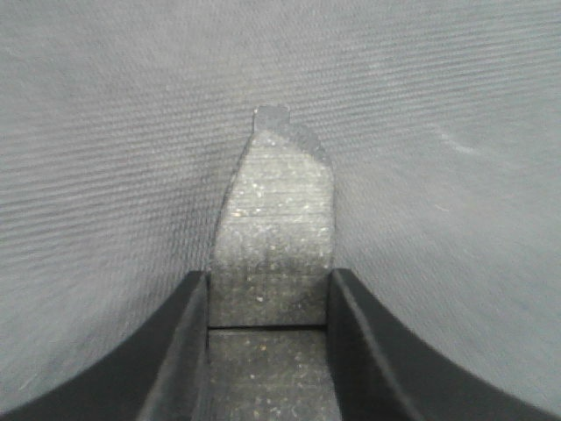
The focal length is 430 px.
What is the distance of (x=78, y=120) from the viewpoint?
0.430 feet

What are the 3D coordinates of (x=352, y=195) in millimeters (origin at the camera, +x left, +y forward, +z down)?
(-28, 145, 1)

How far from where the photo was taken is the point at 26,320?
4.95 inches

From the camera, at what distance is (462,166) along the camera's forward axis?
0.502 feet

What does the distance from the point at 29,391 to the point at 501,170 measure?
0.551ft

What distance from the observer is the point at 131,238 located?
5.18 inches

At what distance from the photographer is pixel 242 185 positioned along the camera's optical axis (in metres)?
0.116

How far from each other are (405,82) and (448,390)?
0.370 feet

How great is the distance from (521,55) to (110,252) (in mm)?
159

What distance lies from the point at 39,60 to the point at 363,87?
0.335ft

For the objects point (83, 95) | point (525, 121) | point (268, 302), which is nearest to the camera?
point (268, 302)

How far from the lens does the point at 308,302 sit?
11.2cm

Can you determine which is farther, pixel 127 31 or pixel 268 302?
pixel 127 31

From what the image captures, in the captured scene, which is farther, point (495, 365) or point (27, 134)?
point (495, 365)

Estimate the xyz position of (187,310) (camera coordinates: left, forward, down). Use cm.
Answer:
(1.7, 9.0, 2.5)

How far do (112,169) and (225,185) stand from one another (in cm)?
3.4

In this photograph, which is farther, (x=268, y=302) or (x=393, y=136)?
(x=393, y=136)

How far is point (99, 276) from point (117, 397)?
0.075 meters

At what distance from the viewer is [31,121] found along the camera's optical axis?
0.129m

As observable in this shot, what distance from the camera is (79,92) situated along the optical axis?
0.132 meters

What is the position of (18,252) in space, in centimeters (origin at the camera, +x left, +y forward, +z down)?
(7.3, 12.6, 1.7)

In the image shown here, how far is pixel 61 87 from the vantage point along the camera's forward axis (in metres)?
0.131

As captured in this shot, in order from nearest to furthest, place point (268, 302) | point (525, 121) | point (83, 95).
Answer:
point (268, 302), point (83, 95), point (525, 121)
